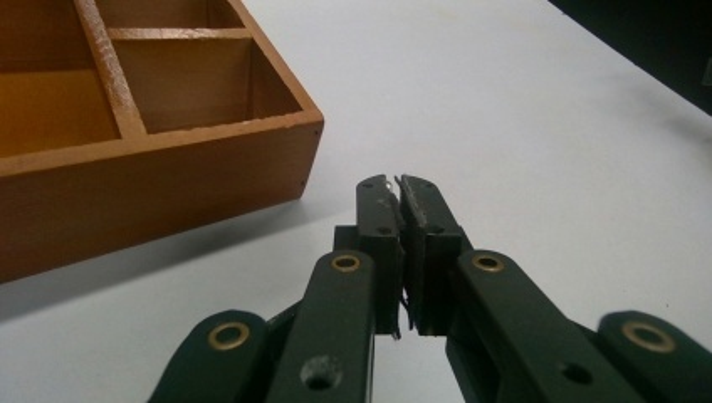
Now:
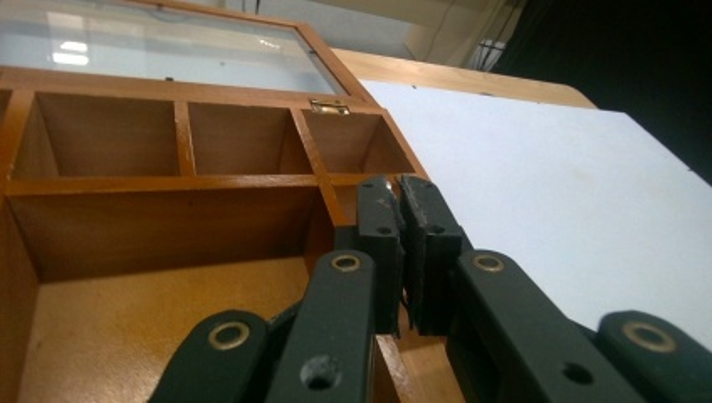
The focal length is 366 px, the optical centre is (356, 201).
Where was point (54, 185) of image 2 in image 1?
out of view
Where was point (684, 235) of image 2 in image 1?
[545, 59]
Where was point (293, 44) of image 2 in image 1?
out of view
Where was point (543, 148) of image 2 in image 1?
out of view
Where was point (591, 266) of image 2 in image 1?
[441, 79]
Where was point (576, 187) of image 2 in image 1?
[439, 23]
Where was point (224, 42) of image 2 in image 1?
out of view
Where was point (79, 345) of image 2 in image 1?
out of view
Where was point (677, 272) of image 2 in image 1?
[531, 84]
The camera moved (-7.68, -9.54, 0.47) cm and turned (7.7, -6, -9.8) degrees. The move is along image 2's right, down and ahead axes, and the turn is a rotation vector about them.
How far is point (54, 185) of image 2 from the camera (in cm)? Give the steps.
Same point in image 1: out of view, so can't triangulate
Depth by eye ≈ 13.7 cm
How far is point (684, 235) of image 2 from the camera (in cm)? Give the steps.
Same point in image 1: (545, 59)
Lens distortion: small
With the camera's turn undone = (545, 59) rotated by (-7.7, 6, 9.8) degrees = (606, 144)
Disparity in y = 144 - 235 = -91 px
Pixels from centre = 144 - 201 = -57 px
Depth = (focal length × move down - pixels from centre × move ahead) / disparity = (366 × (-9.54) - (-57) × 0.47) / (-91) = (-3491.64 - (-26.79)) / (-91) = -3464.85 / (-91) = 38.1 cm
